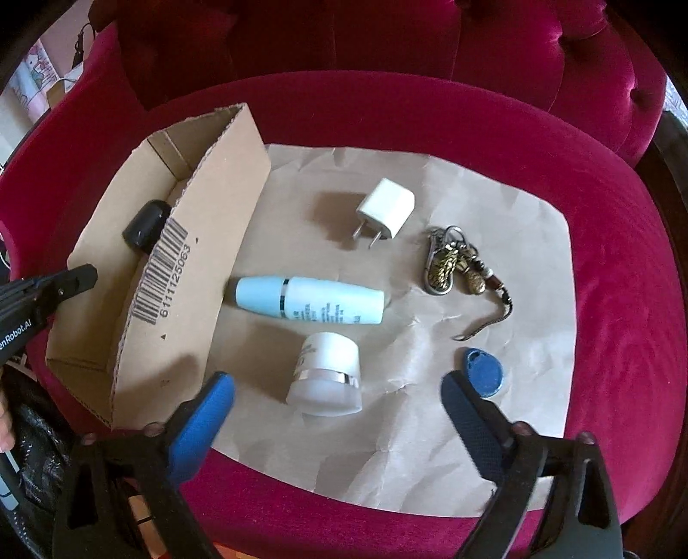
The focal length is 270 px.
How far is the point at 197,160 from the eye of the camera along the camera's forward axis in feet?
0.629

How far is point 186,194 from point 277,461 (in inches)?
6.10

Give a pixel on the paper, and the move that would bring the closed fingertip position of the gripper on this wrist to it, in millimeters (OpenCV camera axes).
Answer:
(430,430), offset (49, 39, 0)

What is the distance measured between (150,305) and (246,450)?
0.100m

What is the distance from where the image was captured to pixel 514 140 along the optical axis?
0.667 feet

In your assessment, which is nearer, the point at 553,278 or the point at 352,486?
the point at 352,486

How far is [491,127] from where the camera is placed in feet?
0.693

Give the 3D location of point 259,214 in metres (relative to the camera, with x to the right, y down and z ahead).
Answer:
(-0.064, -0.064, 0.191)

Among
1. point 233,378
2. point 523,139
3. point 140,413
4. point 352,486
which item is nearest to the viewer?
point 140,413

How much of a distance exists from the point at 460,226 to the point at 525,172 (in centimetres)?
11.7

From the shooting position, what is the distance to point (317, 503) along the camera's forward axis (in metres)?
0.124

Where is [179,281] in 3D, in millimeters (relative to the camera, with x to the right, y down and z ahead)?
(-84, -8, 117)

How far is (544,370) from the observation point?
134mm

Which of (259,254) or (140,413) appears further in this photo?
(259,254)

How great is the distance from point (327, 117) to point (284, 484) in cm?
31.7

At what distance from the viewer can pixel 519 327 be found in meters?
0.146

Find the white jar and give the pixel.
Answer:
(327,374)

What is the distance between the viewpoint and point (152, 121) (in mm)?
300

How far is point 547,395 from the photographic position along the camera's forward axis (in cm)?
12.9
